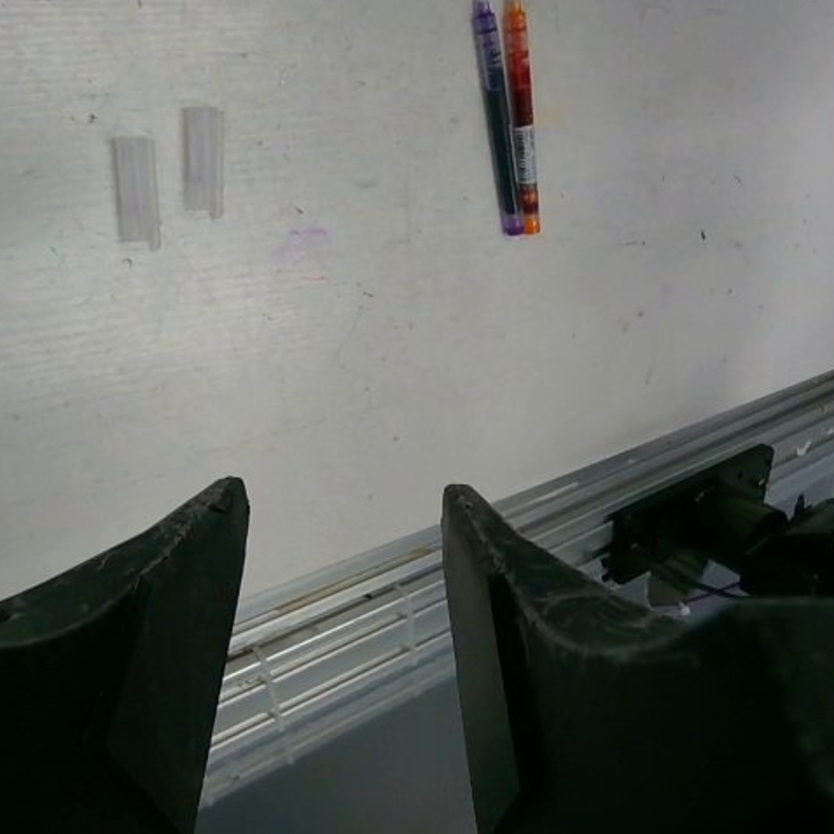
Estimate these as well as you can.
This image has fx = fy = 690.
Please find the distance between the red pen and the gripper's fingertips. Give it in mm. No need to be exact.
280
